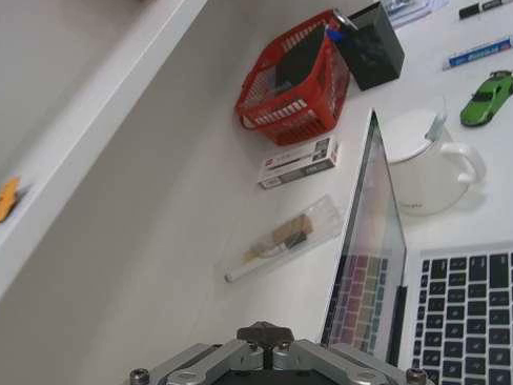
what's the real distance the white mug at (433, 169) to the green toy car at (498, 86)
A: 18 cm
B: 29 cm

A

Which is further off, the green toy car or the white mug?
A: the green toy car
B: the white mug

A

I'd like the real length of the green toy car, please.
A: 4 cm
B: 8 cm

B

Width across the green toy car, please.
A: 2 cm
B: 4 cm

B

